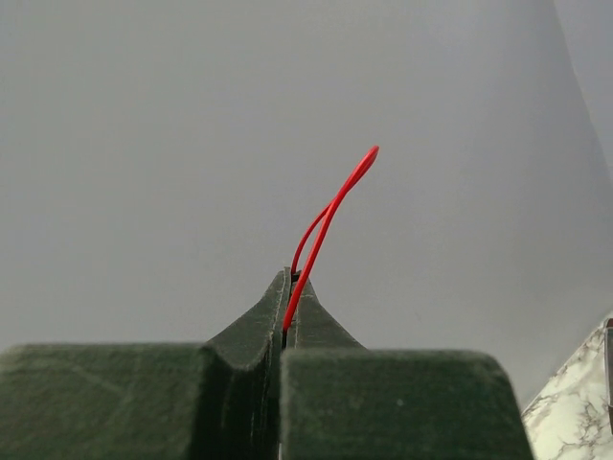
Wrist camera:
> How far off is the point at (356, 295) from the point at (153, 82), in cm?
The distance is about 39.7 cm.
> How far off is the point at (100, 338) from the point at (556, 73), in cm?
The distance is about 86.6 cm.
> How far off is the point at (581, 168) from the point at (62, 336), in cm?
The distance is about 93.1 cm.
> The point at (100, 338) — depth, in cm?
The depth is 43.7 cm.
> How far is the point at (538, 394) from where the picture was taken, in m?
The depth is 0.750 m.
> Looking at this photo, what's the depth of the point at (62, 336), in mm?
Its depth is about 422 mm.
